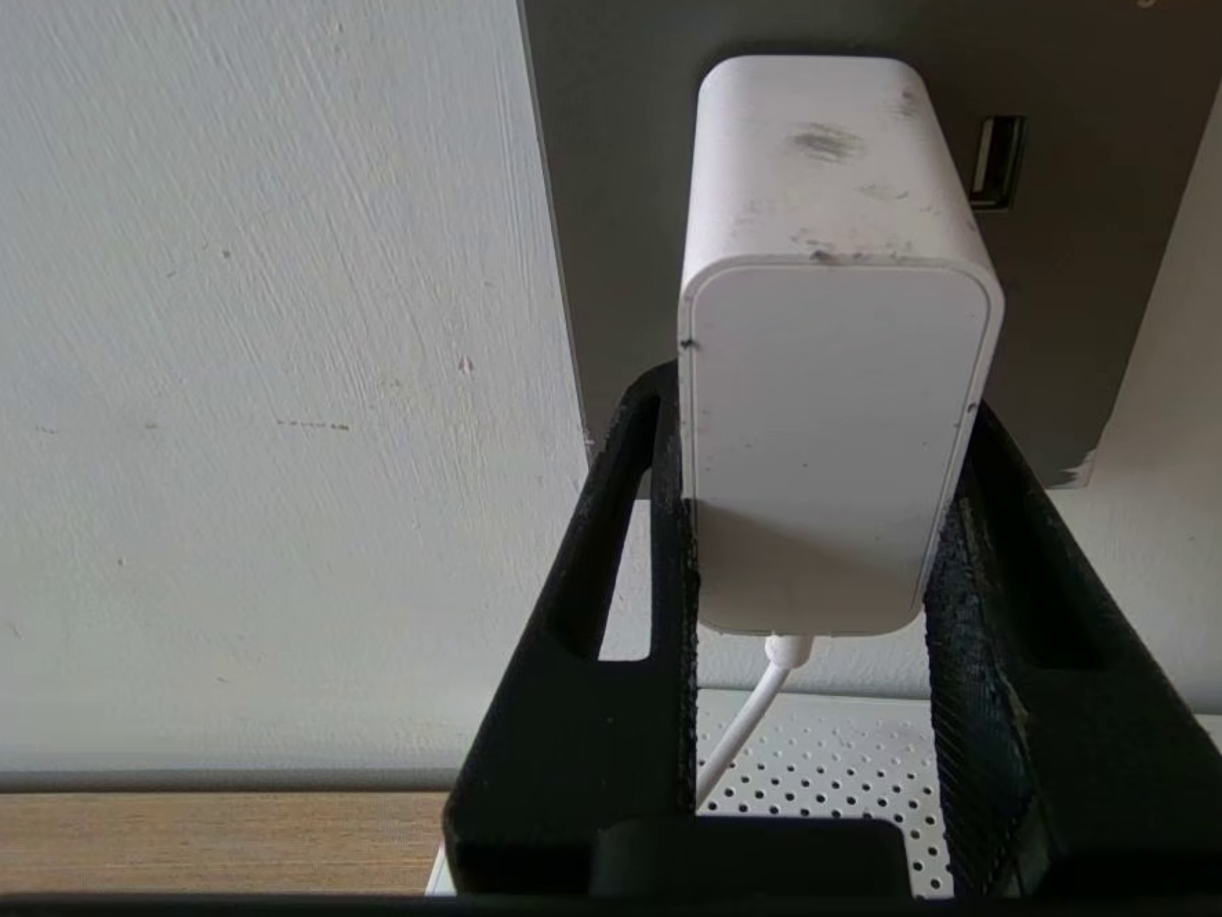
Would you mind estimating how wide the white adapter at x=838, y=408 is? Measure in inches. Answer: about 1.2 inches
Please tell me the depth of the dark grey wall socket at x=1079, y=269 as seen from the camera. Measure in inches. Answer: about 5.4 inches
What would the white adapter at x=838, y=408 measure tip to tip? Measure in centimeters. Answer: about 7.4 centimeters
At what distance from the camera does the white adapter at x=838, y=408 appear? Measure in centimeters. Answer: about 9.3 centimeters
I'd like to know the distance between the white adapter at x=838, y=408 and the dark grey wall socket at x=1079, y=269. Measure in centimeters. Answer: about 6.7 centimeters
